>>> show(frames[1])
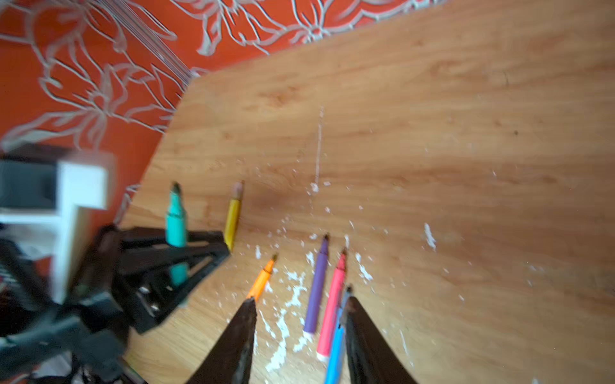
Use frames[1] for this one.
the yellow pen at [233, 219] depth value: 40 cm.
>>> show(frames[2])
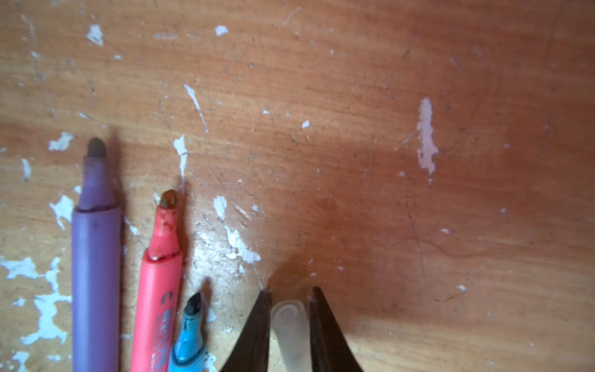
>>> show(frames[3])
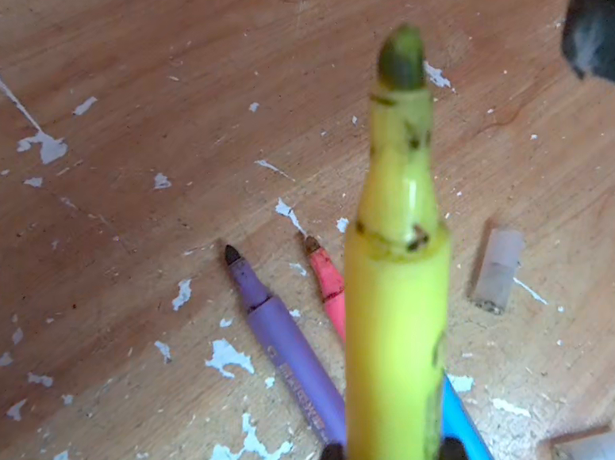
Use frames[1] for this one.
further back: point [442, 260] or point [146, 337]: Point [146, 337].
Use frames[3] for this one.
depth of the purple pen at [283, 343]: 22 cm.
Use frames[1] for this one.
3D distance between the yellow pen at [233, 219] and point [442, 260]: 33 cm.
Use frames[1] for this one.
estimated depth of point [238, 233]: 40 cm.
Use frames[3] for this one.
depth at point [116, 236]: 23 cm.
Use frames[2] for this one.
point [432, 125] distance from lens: 8 cm.
